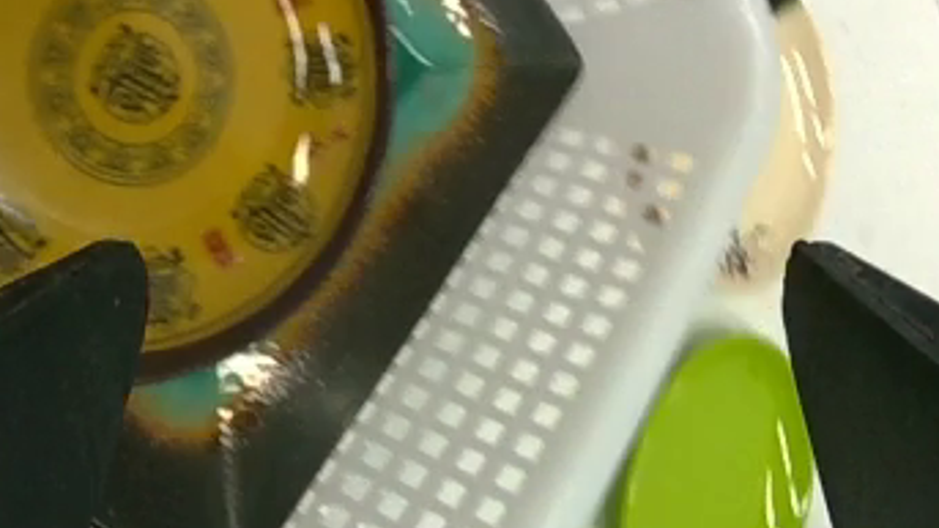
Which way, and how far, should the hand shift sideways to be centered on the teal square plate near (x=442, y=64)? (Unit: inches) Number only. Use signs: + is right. -0.5
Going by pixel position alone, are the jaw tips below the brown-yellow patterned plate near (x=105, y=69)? yes
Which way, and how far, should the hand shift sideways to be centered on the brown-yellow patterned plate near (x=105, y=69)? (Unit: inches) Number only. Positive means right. -3.6
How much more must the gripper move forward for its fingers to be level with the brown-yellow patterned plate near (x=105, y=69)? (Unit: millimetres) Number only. 98
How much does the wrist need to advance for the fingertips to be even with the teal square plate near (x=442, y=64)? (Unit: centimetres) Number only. 15.0
